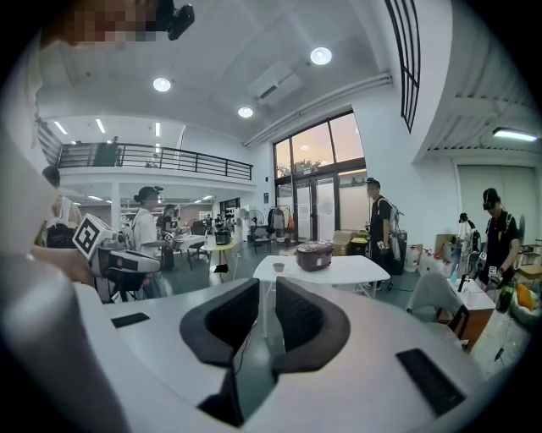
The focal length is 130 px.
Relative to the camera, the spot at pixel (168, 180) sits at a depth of 3.4 m.
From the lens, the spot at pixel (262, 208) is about 5.4 m away.
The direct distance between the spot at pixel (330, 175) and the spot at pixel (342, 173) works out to 0.4 m.
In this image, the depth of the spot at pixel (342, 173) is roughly 3.5 m.
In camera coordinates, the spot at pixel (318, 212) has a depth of 4.1 m.
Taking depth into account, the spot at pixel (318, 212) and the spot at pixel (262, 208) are 2.3 m apart.
